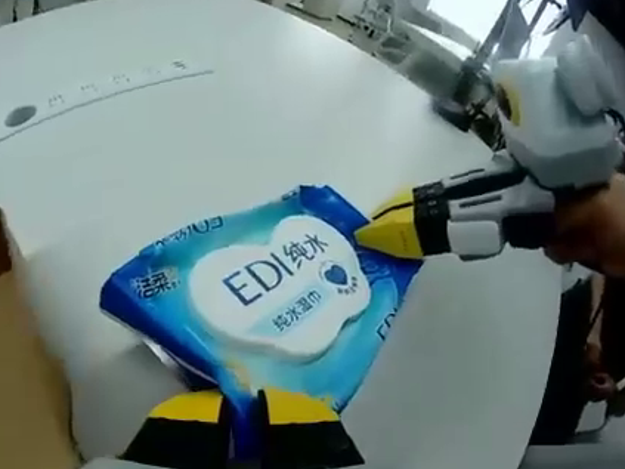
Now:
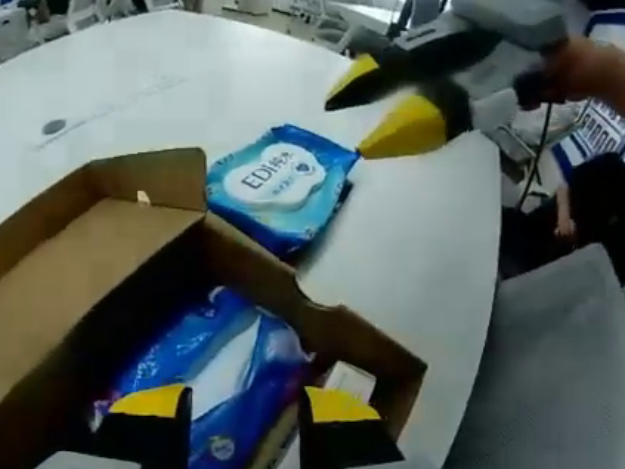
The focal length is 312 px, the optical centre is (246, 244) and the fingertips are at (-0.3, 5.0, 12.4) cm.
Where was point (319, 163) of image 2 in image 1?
[362, 270]
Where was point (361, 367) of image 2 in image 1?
out of view
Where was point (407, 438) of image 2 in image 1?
out of view
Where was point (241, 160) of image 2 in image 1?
[236, 233]
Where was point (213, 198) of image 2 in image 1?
[153, 305]
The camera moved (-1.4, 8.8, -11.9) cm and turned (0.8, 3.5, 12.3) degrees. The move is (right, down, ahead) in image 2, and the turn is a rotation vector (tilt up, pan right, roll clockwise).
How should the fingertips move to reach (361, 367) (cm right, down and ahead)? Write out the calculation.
Same point in image 1: out of view, so can't triangulate
Depth ~ 16.2 cm
Right of the camera ~ 6.6 cm
Down from the camera ~ 7.1 cm
Offset = (right, down, depth) - fingertips = (6.6, 7.1, 16.2) - (-0.3, 5.0, 12.4) = (6.9, 2.1, 3.8) cm
Between the fingers? no
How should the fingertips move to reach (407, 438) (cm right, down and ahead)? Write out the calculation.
Same point in image 1: out of view, so can't triangulate
Depth ~ 18.4 cm
Right of the camera ~ 12.4 cm
Down from the camera ~ 15.1 cm
Offset = (right, down, depth) - fingertips = (12.4, 15.1, 18.4) - (-0.3, 5.0, 12.4) = (12.7, 10.1, 6.0) cm
Between the fingers? no
